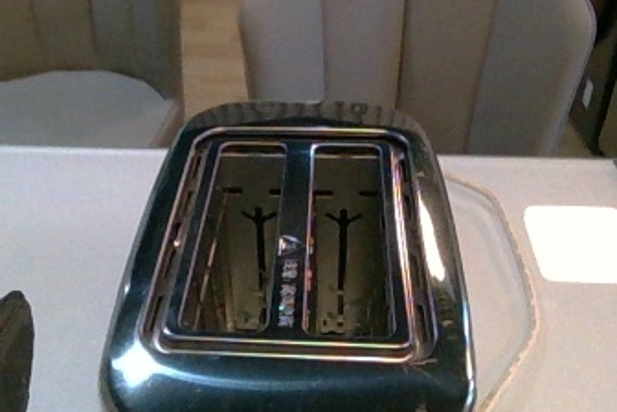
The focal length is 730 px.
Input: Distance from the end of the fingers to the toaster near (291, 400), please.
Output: 18.4 centimetres.
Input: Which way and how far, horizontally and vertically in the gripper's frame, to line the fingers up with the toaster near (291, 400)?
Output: Left: 0.1 centimetres, down: 14.4 centimetres.
